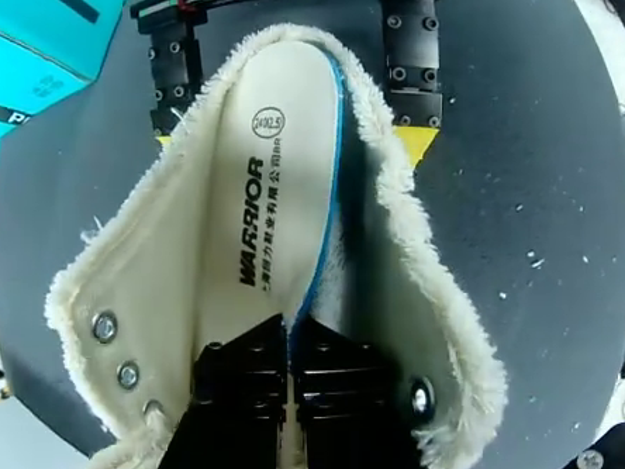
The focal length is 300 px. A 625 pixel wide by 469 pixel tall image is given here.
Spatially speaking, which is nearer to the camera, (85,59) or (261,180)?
(261,180)

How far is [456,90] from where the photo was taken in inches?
5.10

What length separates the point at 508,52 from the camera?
0.12 metres

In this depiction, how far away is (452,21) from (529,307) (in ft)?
0.54

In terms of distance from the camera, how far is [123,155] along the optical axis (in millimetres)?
169

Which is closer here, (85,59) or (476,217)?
(476,217)

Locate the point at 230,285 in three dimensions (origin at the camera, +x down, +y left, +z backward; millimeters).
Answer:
(17, 28, -97)

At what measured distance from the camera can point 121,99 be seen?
0.17 meters

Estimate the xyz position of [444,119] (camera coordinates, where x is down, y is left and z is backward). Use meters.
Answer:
(-0.056, -0.067, -0.131)

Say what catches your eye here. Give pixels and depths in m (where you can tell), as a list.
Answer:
- white insole (266, 175): 0.091 m
- fleece-lined shoe (428, 288)

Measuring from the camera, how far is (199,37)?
0.16 metres

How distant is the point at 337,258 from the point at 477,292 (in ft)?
0.27

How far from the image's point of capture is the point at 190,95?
0.11 m

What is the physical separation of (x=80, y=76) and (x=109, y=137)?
0.07 m

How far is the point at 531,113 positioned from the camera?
0.12 metres

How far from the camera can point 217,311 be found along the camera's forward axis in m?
0.10

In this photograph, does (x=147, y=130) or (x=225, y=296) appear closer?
(x=225, y=296)

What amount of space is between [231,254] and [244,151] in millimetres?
34
